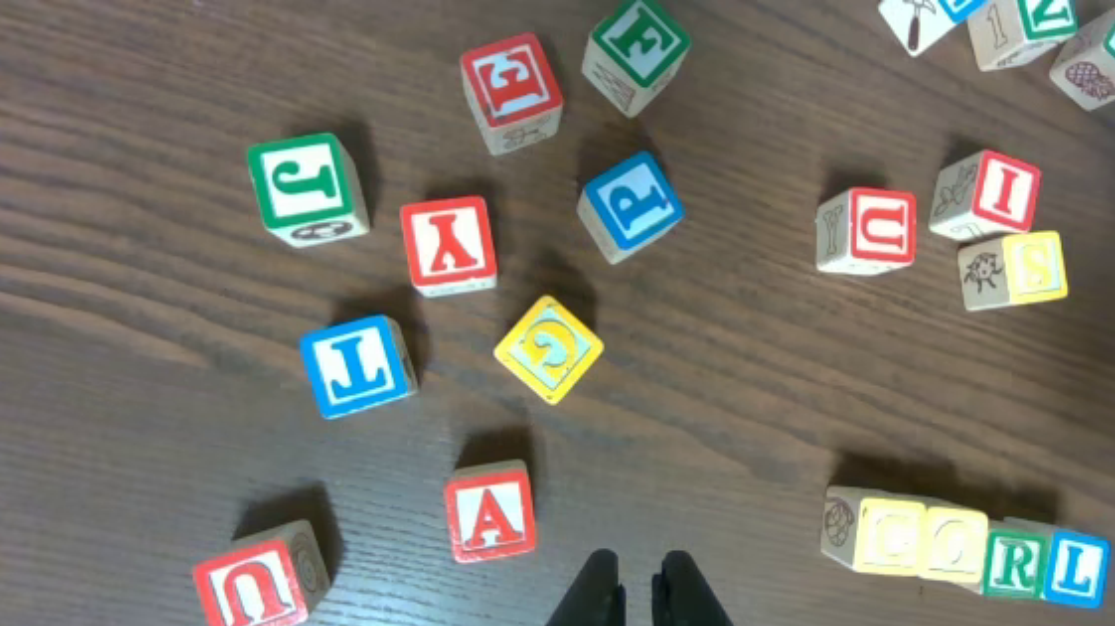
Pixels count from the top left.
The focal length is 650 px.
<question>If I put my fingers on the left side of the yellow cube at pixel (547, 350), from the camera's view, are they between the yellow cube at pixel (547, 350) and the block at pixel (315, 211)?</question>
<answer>Yes.</answer>
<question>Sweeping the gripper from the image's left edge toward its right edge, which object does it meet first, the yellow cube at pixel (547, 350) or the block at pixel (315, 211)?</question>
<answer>The block.</answer>
